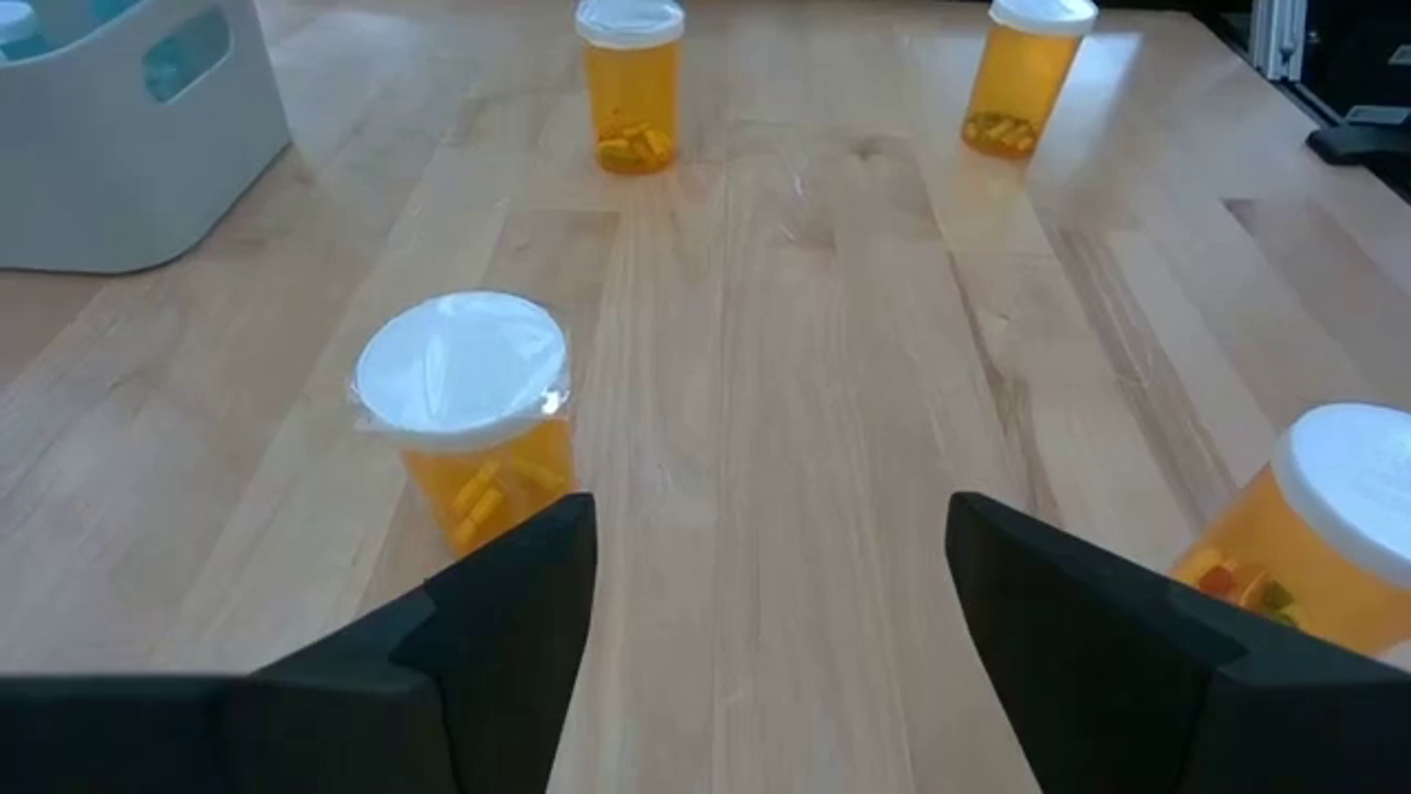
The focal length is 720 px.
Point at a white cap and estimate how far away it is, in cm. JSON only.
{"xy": [464, 365], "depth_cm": 15.6}
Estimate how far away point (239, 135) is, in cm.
30.0
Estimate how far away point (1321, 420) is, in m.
0.152
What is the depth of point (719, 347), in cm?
25.7
